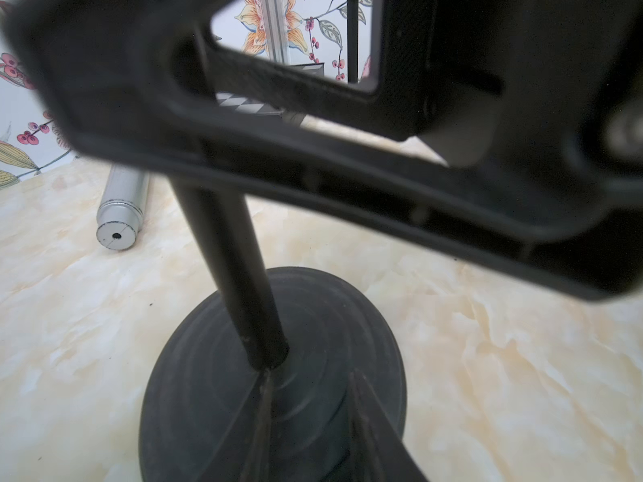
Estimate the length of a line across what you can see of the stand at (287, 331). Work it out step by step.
Physical size ≈ 10.1 cm
Edges: (175, 331), (391, 331)
Apparent size = 391 − 175 = 216 px
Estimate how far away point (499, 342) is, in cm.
13.2
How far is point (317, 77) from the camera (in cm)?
6.0
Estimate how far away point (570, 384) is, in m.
0.116
